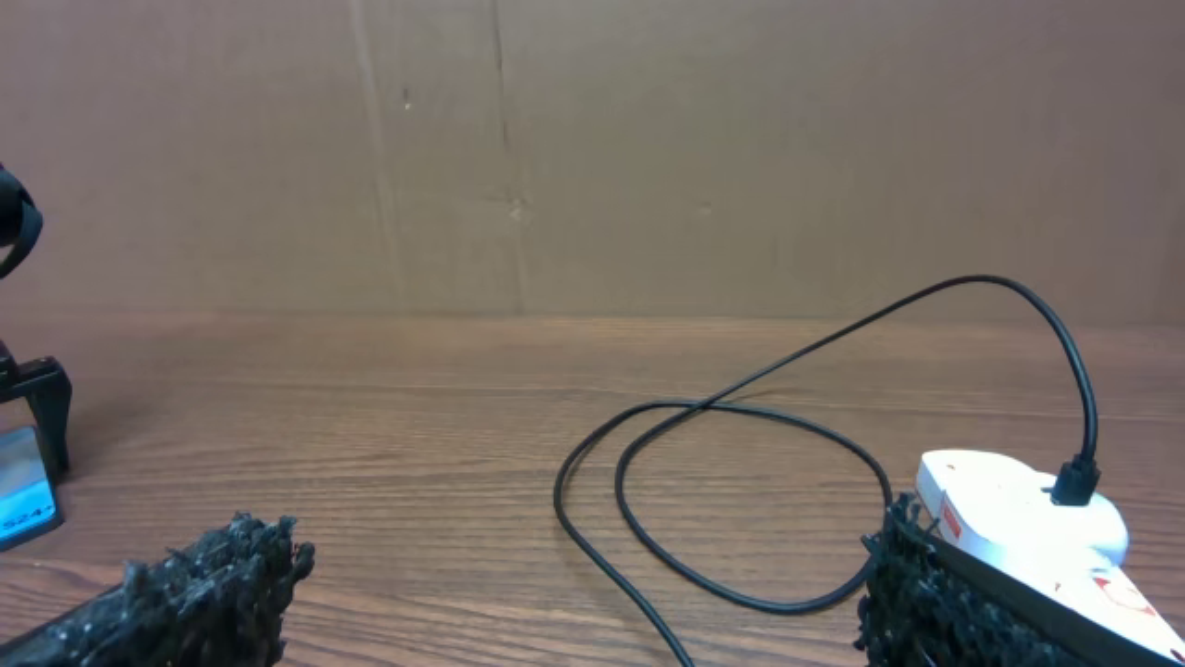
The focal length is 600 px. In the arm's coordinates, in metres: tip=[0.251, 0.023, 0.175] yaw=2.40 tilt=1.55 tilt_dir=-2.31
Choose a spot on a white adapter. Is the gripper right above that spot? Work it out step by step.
White adapter: at (1056, 545)
Going straight down, the gripper lands: below the image
Offset right in the image: about 0.197 m
Offset up in the image: about 0.125 m
Image right, in the arm's axes = (cos(yaw), sin(yaw)) = (cos(2.40), sin(2.40)) = (-0.737, 0.675)
Image up, in the arm's axes = (-sin(yaw), cos(yaw)) = (-0.675, -0.737)
Move = offset right * image right + offset up * image up = 0.197 * (-0.737, 0.675) + 0.125 * (-0.675, -0.737) = (-0.230, 0.041) m
New position = tip + move = (0.251, 0.023) + (-0.230, 0.041) = (0.021, 0.064) m
Length of the move = sqrt((-0.230)^2 + 0.041^2) = 0.234 m
Lined up (within 0.02 m)? 0.234 >= 0.02, so no
